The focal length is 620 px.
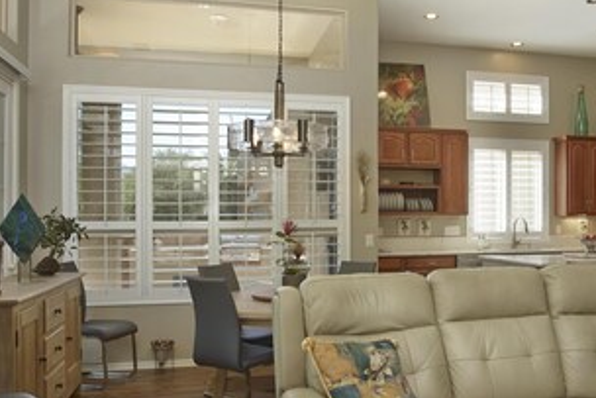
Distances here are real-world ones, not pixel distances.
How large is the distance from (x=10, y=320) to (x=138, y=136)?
250 cm

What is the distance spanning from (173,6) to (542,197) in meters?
5.33

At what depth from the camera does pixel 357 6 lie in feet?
19.3

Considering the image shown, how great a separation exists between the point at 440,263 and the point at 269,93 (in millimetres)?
3352

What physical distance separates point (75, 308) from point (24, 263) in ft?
2.00

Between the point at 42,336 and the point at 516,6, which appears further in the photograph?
the point at 516,6

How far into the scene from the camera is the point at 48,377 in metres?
4.01

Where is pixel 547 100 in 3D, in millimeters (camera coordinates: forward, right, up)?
(8260, 3510, 1374)

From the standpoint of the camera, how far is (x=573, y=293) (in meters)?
2.91

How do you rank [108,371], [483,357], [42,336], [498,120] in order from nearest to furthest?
1. [483,357]
2. [42,336]
3. [108,371]
4. [498,120]

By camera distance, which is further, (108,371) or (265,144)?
(108,371)

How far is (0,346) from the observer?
3391mm

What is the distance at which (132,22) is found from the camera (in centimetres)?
605

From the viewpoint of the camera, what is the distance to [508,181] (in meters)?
8.14

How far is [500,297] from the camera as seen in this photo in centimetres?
286

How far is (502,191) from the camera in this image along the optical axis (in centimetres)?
812

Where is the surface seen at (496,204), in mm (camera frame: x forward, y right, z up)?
(8114, 2732, -82)

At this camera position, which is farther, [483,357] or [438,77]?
[438,77]

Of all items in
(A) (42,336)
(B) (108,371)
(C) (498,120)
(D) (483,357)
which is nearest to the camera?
(D) (483,357)

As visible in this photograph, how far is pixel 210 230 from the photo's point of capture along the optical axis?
18.7ft

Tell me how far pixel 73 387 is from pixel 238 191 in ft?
6.80

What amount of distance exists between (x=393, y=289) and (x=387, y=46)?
5.89 meters

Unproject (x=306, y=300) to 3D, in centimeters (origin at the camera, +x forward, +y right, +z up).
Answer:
(272, 5, -45)
